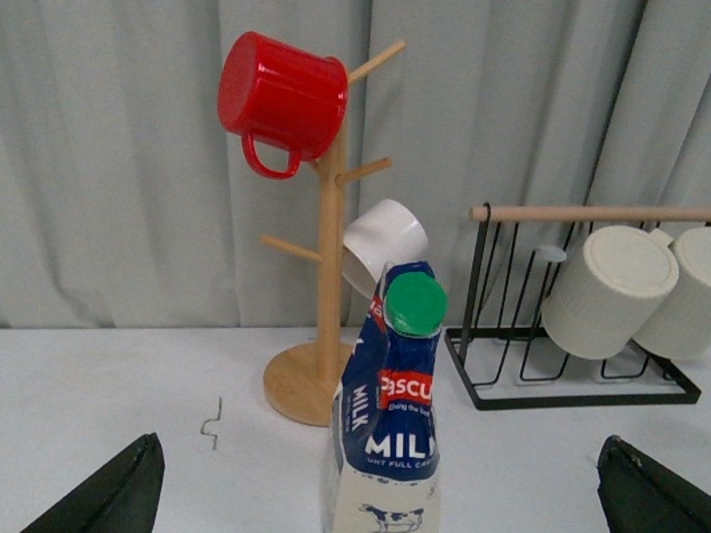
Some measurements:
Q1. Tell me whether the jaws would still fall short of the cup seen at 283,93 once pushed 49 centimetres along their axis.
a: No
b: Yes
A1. a: No

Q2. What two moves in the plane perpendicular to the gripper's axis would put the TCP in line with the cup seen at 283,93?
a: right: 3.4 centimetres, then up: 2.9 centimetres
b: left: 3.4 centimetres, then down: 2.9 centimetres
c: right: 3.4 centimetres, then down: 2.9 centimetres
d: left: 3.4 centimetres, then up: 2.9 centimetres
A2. d: left: 3.4 centimetres, then up: 2.9 centimetres

